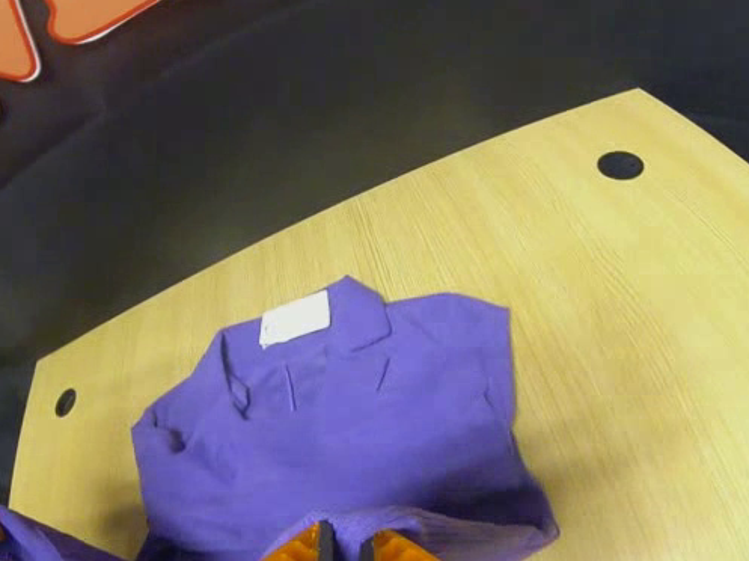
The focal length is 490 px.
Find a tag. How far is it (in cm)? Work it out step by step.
Location: (296, 320)
Edge pixels: (259, 332), (328, 307)
Size in the image = √((328 − 259)² + (332 − 307)²) = 73 px
True size ≈ 8.1 cm
Depth = focal length × true size / size in the image = 490 × 8.1 / 73 = 54.4 cm
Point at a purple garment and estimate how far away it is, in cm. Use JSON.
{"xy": [342, 426], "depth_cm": 39.4}
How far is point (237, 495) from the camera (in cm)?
37.8
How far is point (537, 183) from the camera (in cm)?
50.7
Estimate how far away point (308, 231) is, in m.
0.64
